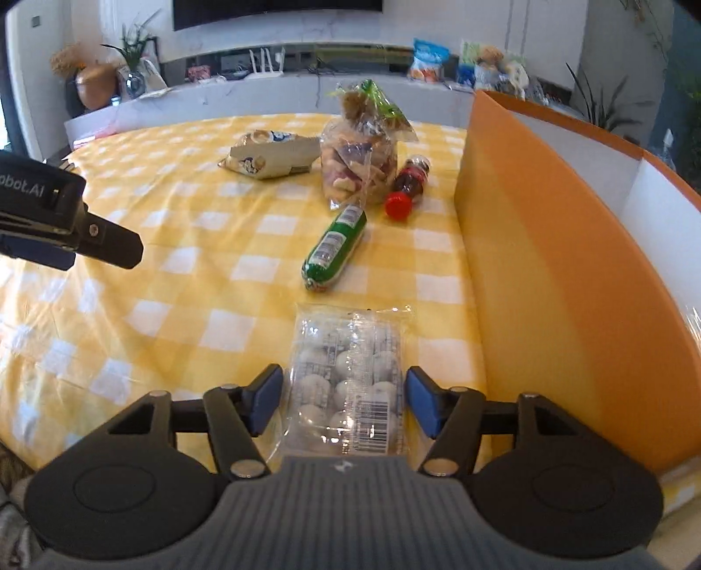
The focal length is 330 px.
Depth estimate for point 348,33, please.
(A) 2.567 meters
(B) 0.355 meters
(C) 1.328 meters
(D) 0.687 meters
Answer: (C) 1.328 meters
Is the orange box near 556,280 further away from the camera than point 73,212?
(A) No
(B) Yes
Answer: (B) Yes
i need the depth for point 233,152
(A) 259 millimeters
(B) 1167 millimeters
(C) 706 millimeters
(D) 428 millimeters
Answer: (A) 259 millimeters
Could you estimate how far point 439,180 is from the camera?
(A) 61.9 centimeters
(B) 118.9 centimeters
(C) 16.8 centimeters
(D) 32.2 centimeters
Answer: (D) 32.2 centimeters
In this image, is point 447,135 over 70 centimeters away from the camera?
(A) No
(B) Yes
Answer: (A) No
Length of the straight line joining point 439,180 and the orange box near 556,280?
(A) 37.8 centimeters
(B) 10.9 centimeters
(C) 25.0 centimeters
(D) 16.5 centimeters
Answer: (C) 25.0 centimeters
